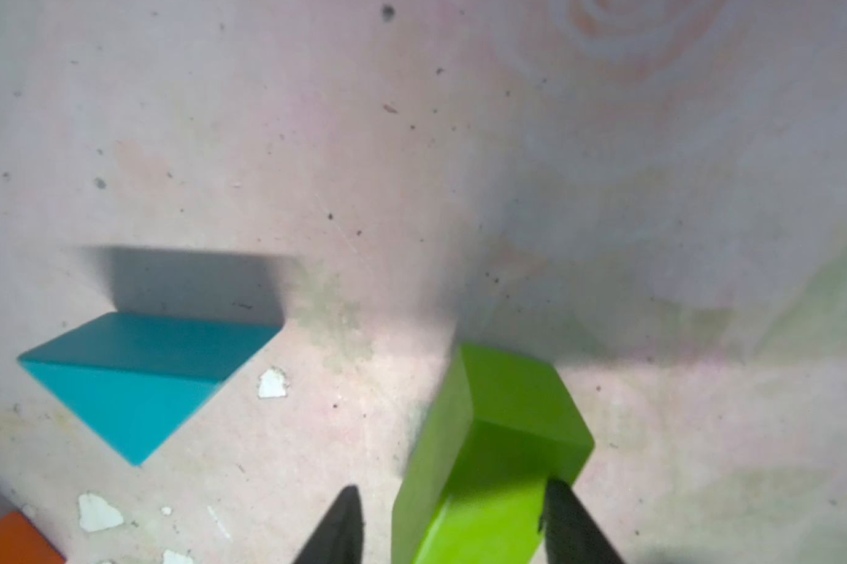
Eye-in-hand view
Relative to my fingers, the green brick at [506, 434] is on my right.
